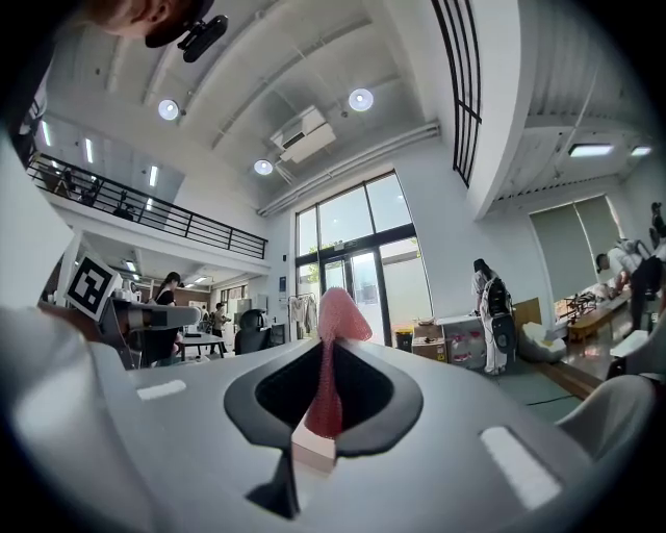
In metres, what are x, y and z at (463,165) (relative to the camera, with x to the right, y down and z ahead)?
(2.568, -1.886, 2.213)

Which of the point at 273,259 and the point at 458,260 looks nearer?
the point at 458,260

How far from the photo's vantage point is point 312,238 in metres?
4.756

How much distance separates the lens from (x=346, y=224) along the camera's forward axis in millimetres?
4194

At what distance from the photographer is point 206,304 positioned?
6930 millimetres

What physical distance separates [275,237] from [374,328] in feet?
13.760

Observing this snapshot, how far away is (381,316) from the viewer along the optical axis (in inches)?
124.50

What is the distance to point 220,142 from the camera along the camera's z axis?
349.6 centimetres

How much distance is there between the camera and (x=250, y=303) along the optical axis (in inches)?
193.77

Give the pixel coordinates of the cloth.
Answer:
(341,314)

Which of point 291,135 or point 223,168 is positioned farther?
point 223,168

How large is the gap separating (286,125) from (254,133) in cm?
131.6

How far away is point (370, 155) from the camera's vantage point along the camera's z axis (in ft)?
11.293

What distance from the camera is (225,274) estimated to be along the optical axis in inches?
221.50

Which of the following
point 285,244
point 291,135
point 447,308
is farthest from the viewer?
point 285,244

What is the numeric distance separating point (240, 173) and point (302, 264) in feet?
13.126

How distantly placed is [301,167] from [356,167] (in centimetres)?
204.8

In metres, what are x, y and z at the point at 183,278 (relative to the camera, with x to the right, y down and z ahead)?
(-6.253, 0.670, 5.303)
